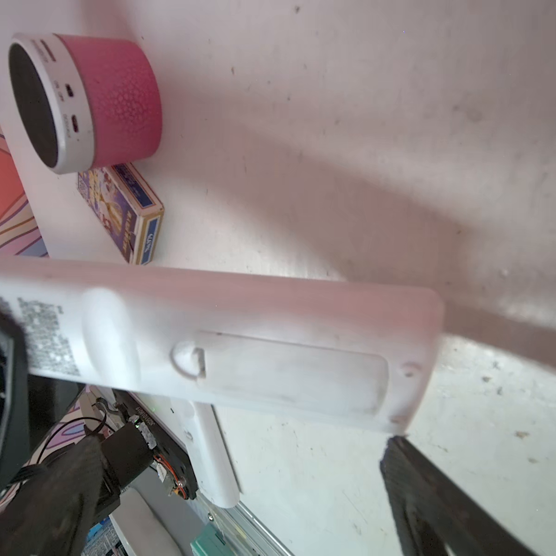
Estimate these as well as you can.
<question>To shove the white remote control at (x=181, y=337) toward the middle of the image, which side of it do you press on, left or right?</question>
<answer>left</answer>
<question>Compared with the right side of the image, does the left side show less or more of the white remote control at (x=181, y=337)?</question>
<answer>more</answer>
